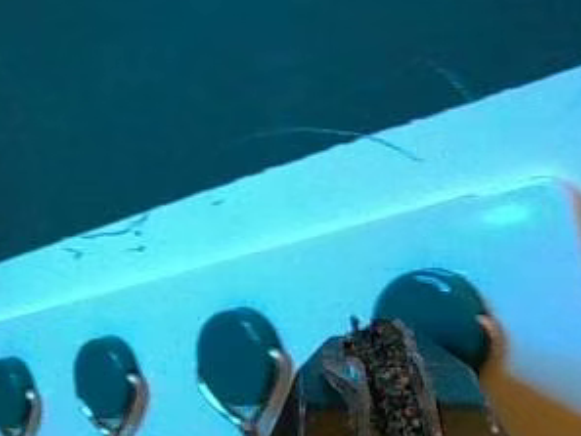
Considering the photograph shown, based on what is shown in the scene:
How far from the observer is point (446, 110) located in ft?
0.38

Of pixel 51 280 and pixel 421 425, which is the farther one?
pixel 51 280

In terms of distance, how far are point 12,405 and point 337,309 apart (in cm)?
9.7

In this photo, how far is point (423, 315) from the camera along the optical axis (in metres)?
0.11

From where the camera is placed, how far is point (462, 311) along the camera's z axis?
0.363 feet

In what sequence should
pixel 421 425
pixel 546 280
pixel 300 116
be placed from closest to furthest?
pixel 421 425 < pixel 546 280 < pixel 300 116

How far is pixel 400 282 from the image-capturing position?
11.7 cm

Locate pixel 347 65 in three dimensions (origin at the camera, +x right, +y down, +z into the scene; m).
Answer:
(0.009, -0.024, 0.127)

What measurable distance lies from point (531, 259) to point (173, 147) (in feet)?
0.24

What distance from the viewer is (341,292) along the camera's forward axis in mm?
125

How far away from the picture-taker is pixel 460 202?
0.11 m

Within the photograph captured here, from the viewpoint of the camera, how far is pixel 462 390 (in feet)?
0.28

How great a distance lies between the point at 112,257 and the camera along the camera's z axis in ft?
0.53

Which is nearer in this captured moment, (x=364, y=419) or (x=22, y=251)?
(x=364, y=419)

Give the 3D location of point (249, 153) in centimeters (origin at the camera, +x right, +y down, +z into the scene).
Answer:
(-0.7, -1.1, 14.0)

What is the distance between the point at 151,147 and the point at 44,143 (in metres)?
0.04

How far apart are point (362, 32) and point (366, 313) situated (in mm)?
44

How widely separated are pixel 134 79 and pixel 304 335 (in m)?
0.07

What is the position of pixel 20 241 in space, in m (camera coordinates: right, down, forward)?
(-0.063, 0.006, 0.184)

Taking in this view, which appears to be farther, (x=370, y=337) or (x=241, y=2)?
(x=241, y=2)

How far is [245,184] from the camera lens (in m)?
0.14

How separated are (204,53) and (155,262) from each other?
4.1cm

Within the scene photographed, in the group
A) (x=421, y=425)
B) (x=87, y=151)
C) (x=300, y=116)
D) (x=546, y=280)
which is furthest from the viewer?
(x=87, y=151)
